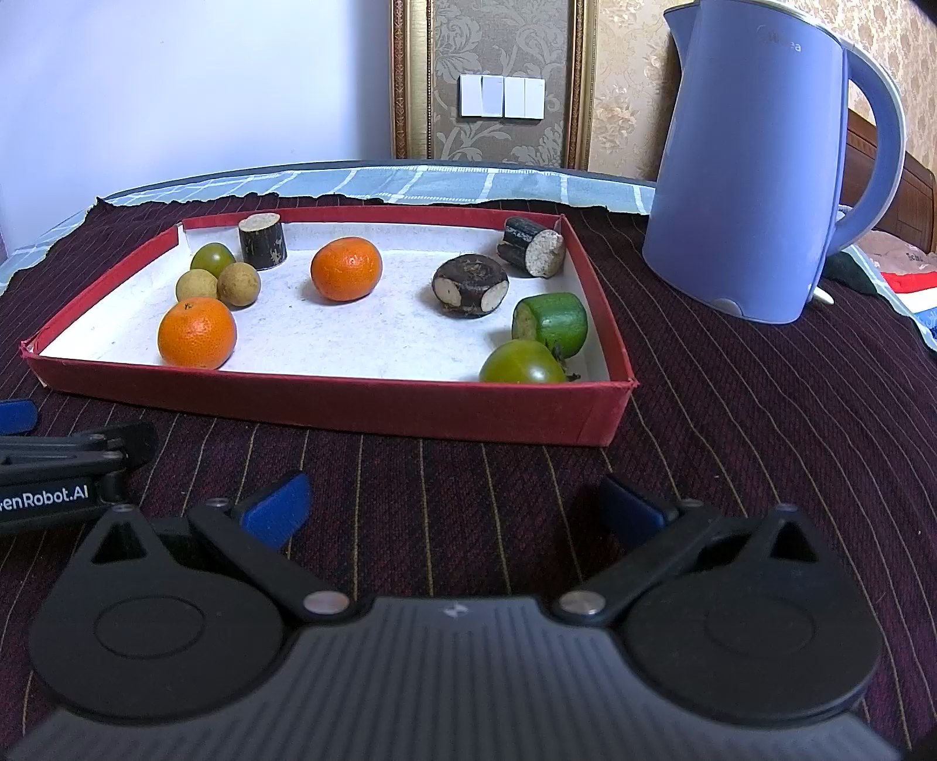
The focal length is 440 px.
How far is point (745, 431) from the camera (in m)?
0.169
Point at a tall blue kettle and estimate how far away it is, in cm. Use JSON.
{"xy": [743, 225], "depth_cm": 23.0}
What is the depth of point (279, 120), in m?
0.790
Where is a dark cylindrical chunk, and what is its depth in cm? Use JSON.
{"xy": [469, 284], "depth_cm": 22.5}
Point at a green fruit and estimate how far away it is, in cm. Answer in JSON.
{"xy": [515, 360], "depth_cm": 16.3}
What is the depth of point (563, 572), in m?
0.126
